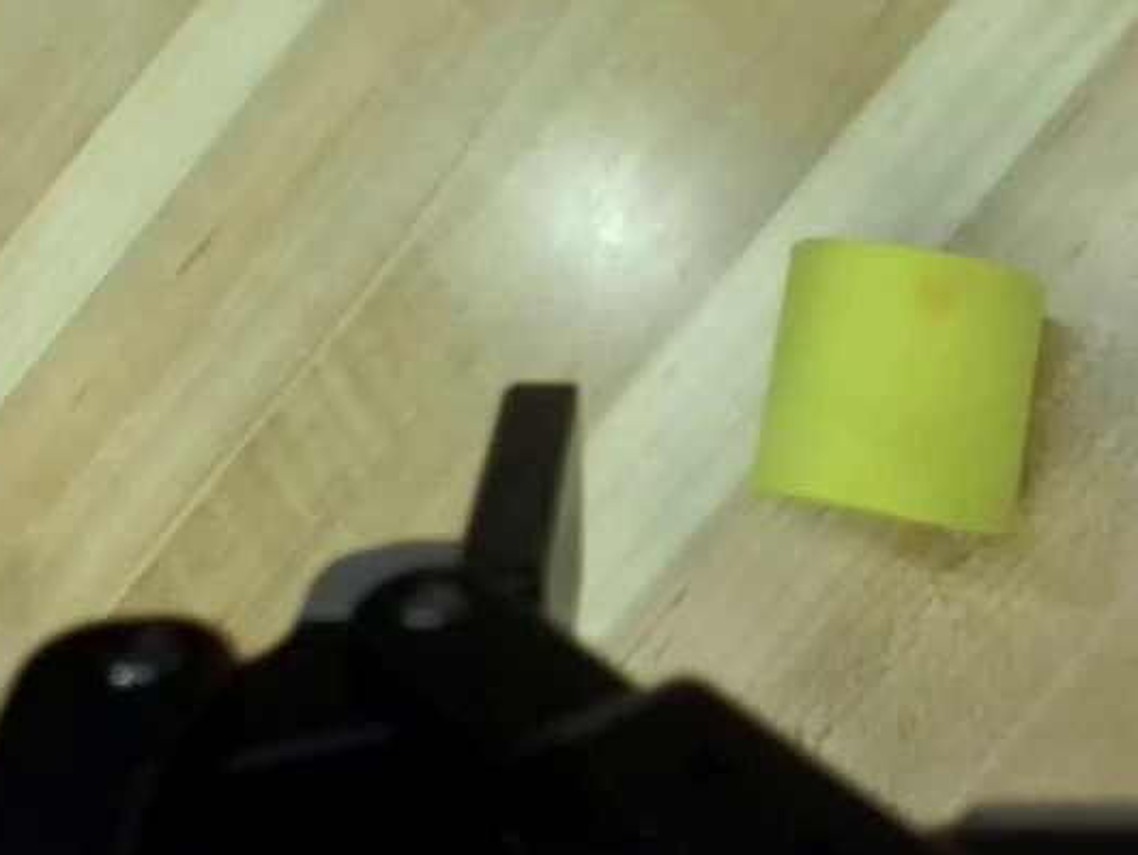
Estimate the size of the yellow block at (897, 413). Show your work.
Real size ≈ 3.6 cm
Edge pixels: (880, 512), (926, 249)
Apparent size = √((926 − 880)² + (512 − 249)²) = 267 px
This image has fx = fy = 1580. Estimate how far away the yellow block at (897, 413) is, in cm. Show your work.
Distance from the camera = focal length × real size ÷ apparent size = 1580 × 3.6 ÷ 267 = 21.3 cm
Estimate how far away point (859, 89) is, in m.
0.263
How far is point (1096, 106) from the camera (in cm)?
24.6
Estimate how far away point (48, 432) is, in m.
0.317
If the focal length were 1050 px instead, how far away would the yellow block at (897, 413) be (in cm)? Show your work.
Distance from the camera = focal length × real size ÷ apparent size = 1050 × 3.6 ÷ 267 = 14.2 cm
